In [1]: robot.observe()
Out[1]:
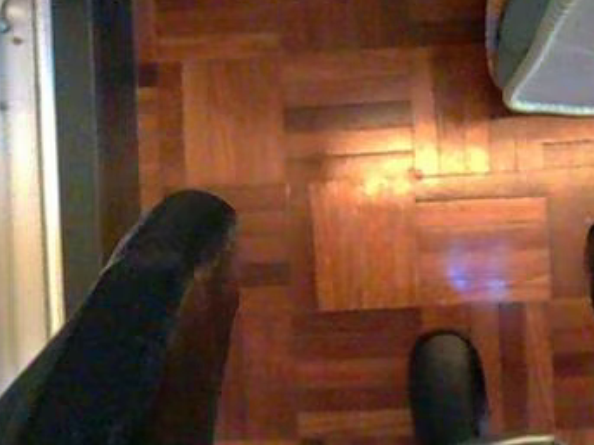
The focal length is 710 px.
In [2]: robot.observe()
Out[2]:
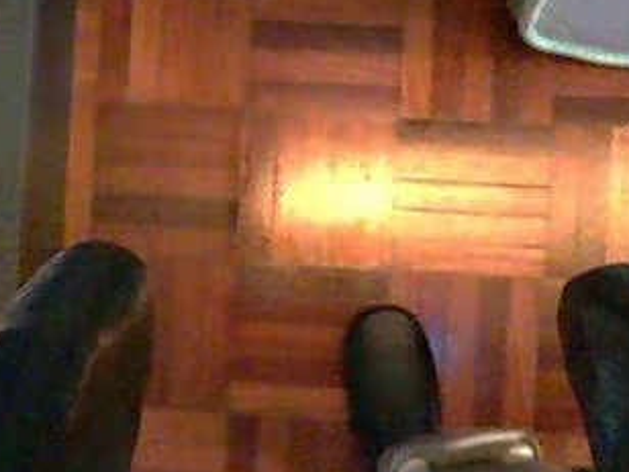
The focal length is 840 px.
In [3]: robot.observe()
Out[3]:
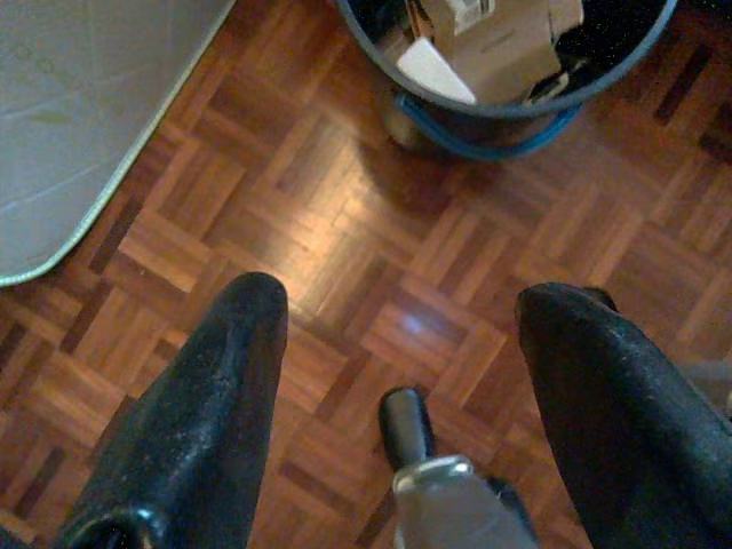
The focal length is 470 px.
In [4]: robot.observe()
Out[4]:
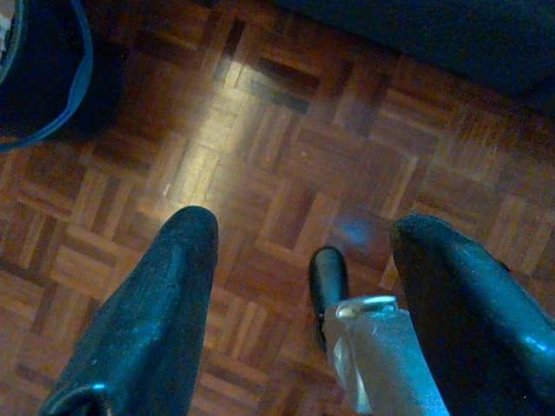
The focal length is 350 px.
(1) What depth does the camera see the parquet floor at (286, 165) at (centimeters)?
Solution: 67.3
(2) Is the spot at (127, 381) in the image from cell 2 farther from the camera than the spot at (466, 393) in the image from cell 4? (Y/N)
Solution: Y
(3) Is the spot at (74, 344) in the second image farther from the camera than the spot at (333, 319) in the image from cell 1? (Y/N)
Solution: N
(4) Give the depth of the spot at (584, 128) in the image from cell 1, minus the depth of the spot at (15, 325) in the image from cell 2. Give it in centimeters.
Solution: 55.8
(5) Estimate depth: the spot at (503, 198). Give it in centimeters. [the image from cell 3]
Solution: 65.3
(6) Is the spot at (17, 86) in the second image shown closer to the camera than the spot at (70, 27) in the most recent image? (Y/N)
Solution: N
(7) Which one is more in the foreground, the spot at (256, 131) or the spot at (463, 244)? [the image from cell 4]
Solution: spot at (463, 244)
